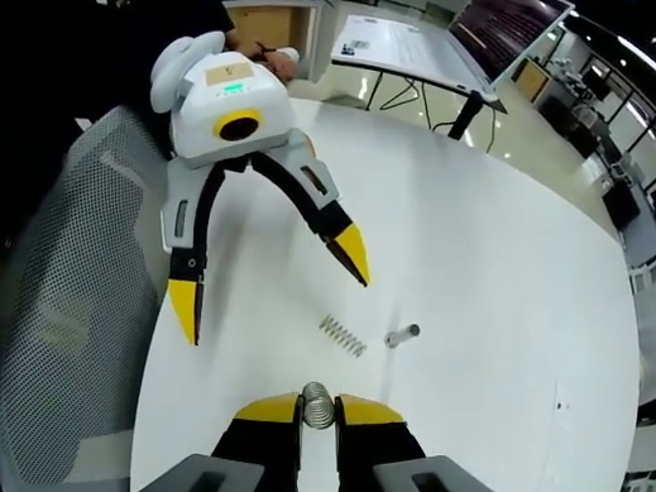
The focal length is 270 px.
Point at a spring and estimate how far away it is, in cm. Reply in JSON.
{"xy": [333, 328], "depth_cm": 27.7}
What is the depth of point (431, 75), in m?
0.28
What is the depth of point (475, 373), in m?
0.27
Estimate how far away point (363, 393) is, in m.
0.26
